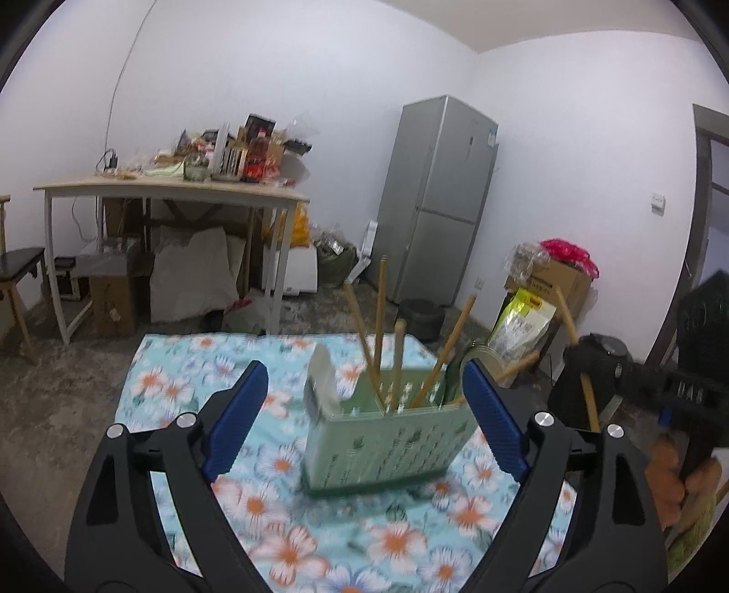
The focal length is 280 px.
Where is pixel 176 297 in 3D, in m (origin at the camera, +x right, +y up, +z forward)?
(-0.966, -0.035, 1.188)

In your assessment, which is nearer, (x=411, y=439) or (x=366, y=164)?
(x=411, y=439)

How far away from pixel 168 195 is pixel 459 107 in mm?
1907

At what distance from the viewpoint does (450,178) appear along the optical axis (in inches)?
73.55

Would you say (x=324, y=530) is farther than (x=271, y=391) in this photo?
No

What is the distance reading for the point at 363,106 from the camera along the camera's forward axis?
1991mm

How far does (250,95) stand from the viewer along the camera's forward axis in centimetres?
162.8

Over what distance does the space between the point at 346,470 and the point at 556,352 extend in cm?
181.6

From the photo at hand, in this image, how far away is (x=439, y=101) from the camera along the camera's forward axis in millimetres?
1643

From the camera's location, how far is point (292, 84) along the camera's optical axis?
5.608 ft

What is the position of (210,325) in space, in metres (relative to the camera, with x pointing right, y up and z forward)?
(-0.807, -0.177, 1.284)

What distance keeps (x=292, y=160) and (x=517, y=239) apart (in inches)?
72.75

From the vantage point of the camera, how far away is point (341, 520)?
0.215 metres

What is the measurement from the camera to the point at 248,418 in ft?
0.302

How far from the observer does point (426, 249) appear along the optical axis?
203.9 centimetres

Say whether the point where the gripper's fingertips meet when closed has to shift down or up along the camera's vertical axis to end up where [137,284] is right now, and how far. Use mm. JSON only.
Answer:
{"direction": "up", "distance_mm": 65}

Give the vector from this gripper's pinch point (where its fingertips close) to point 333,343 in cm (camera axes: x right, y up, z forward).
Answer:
(-6.1, -6.3, 38.1)

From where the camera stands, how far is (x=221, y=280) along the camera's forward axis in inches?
54.48

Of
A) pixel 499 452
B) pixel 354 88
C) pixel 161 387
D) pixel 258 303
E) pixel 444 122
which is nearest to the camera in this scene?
pixel 499 452

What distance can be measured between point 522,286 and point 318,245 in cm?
144.3

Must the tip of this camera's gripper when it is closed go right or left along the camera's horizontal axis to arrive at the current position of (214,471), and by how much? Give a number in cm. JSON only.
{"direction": "left", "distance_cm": 4.4}

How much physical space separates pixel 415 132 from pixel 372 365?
213.9cm

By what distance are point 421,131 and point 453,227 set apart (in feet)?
2.597

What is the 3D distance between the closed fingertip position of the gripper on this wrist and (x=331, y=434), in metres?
0.110

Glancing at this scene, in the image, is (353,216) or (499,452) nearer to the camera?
(499,452)

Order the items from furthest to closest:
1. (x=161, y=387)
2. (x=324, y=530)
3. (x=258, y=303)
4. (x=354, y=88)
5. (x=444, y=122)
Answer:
(x=354, y=88) > (x=444, y=122) > (x=258, y=303) > (x=161, y=387) > (x=324, y=530)

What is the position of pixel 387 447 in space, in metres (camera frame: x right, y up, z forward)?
(0.020, -0.147, 0.233)
